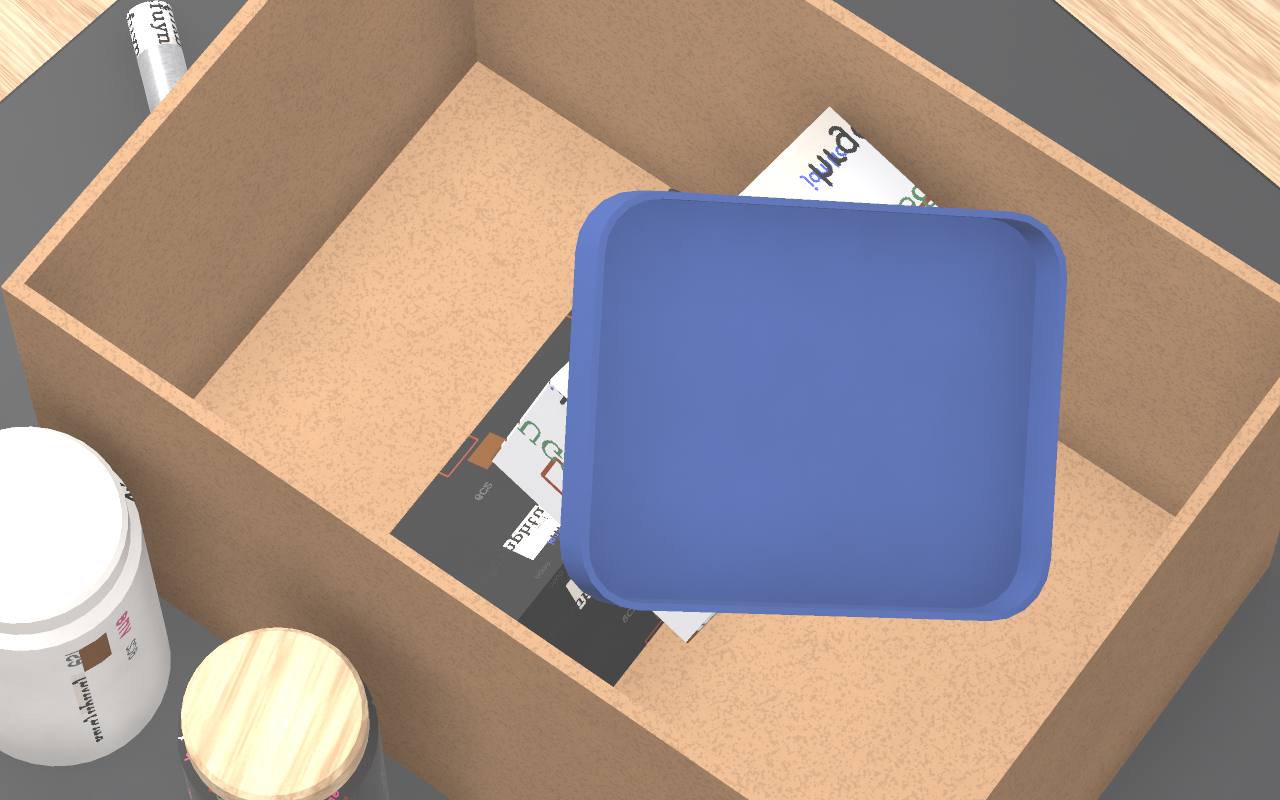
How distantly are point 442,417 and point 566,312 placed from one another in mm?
65

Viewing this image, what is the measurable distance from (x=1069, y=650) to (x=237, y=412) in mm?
333

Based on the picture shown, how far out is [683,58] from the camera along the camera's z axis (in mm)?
1915

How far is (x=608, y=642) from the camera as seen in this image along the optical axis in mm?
1891

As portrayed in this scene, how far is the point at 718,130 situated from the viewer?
1.947m

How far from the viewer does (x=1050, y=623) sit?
1.945 meters

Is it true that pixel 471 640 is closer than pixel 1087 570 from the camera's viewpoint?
Yes

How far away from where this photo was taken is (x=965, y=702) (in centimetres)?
193.2

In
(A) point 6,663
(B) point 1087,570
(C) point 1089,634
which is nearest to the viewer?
(C) point 1089,634

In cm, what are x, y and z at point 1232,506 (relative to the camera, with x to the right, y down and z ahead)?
(20.7, 3.7, 178.6)

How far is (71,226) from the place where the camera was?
1773mm

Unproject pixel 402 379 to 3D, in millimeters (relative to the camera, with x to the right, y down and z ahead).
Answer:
(-92, -8, 1987)

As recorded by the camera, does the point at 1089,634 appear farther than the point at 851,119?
No

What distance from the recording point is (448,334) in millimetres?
1995

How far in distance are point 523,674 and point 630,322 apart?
12.5cm

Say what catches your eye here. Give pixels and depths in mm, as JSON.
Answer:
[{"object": "jar", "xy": [280, 723], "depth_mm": 1790}]

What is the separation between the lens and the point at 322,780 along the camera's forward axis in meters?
1.781

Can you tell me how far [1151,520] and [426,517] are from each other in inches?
11.16
